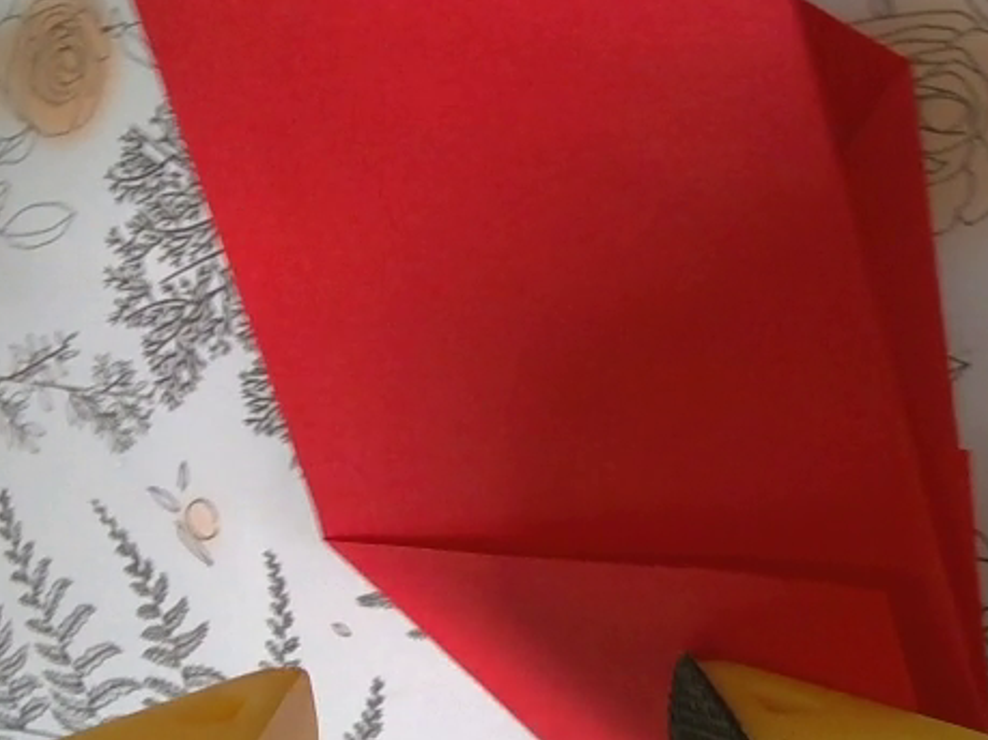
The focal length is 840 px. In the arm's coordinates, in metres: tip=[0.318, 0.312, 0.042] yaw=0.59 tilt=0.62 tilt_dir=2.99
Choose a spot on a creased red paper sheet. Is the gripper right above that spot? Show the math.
Creased red paper sheet: pixel (560, 244)
Where the gripper would land: (552, 658)
Offset right in the picture ≈ 0.007 m
Offset up in the picture ≈ 0.050 m
Picture right, in the arm's axes = (cos(yaw), sin(yaw)) = (cos(0.59), sin(0.59)) = (0.831, 0.556)
Picture up, in the arm's axes = (-sin(yaw), cos(yaw)) = (-0.556, 0.831)
Move = offset right × picture right + offset up × picture up = 0.007 × (0.831, 0.556) + 0.050 × (-0.556, 0.831) = (-0.022, 0.045) m
Goal = tip + move = (0.318, 0.312) + (-0.022, 0.045) = (0.296, 0.357) m
Length of the move = √((-0.022)² + 0.045²) = 0.050 m
Lined up (within 0.02 m)? 0.050 ≥ 0.02, so no
